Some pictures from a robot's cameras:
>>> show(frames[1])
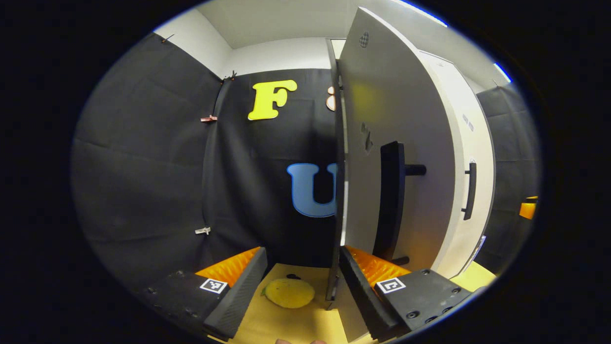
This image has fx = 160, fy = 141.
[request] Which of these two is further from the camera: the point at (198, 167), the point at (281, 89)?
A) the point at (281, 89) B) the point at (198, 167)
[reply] A) the point at (281, 89)
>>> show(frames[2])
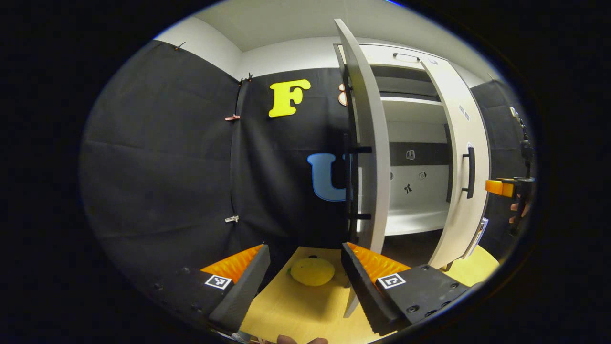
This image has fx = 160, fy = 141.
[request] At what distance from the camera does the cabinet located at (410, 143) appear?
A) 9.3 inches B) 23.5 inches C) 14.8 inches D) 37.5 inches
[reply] B) 23.5 inches
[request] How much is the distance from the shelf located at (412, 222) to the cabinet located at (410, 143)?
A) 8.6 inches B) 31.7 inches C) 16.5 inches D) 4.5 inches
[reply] C) 16.5 inches
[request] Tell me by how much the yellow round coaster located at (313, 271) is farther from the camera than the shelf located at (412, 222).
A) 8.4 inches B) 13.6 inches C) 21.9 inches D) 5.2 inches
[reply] D) 5.2 inches
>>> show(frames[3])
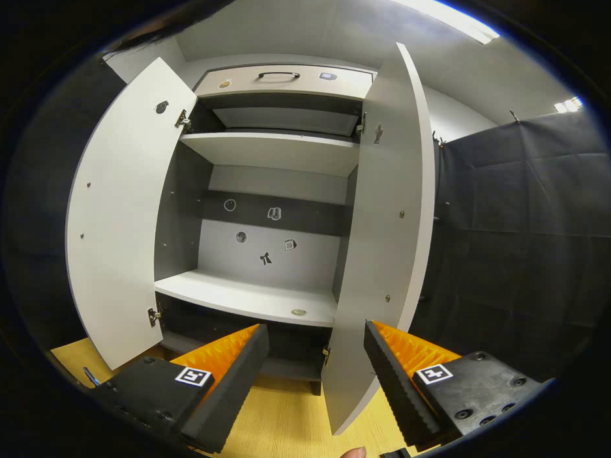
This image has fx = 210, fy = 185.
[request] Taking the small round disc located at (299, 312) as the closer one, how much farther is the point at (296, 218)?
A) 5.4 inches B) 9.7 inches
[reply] B) 9.7 inches
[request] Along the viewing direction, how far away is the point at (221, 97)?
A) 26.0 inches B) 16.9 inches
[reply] B) 16.9 inches
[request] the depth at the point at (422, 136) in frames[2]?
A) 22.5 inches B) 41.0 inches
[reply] A) 22.5 inches
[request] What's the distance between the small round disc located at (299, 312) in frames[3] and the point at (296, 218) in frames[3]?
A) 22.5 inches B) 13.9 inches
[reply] B) 13.9 inches
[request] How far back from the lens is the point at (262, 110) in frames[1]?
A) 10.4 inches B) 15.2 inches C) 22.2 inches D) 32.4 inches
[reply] D) 32.4 inches
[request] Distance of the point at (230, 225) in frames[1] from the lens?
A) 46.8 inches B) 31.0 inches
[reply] B) 31.0 inches
